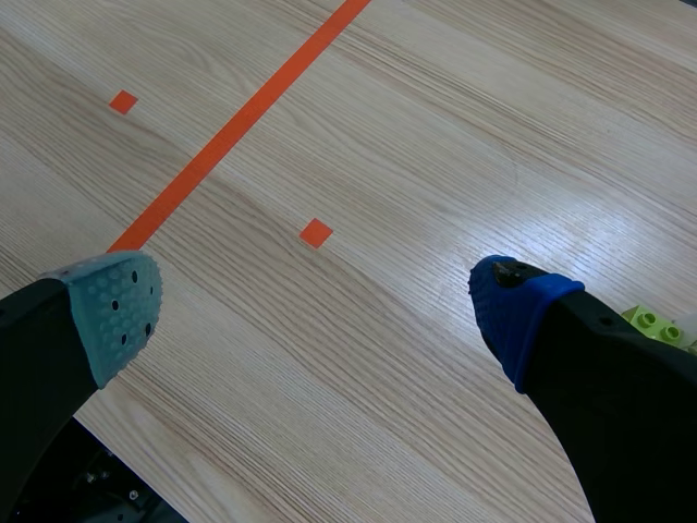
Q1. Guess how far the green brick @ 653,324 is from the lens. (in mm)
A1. The depth is 288 millimetres.

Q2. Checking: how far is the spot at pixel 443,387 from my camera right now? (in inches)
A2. Its depth is about 11.9 inches.

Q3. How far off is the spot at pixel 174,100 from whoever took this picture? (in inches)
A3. I'd estimate 15.0 inches.

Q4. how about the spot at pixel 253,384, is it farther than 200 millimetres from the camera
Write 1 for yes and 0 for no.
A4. 1

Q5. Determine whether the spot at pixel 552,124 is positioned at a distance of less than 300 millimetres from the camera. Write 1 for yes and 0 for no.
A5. 0

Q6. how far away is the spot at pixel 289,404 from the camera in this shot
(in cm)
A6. Approximately 29.9 centimetres.

